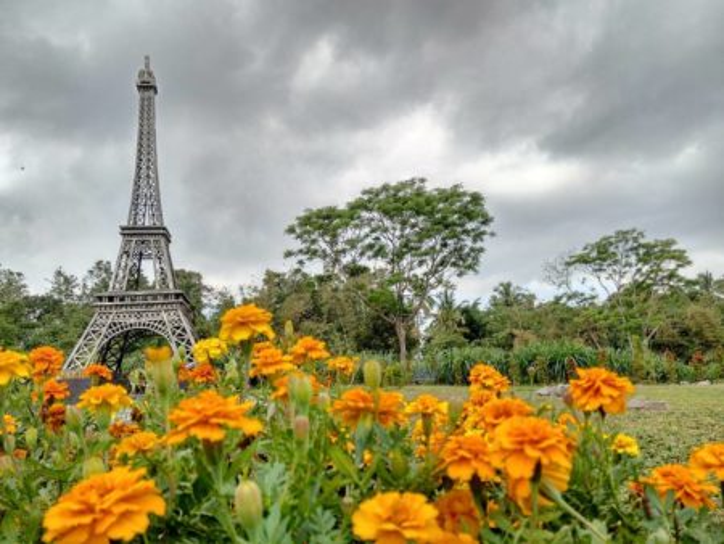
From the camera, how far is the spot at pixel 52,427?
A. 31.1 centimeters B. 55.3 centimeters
B. 55.3 centimeters
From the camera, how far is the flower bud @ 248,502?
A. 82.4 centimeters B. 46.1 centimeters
B. 46.1 centimeters
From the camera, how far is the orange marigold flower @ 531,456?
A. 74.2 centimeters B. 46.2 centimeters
B. 46.2 centimeters
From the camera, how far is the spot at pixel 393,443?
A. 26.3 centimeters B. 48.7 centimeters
B. 48.7 centimeters
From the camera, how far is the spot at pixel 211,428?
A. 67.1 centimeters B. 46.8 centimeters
B. 46.8 centimeters
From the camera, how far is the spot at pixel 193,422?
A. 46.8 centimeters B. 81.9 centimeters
A. 46.8 centimeters
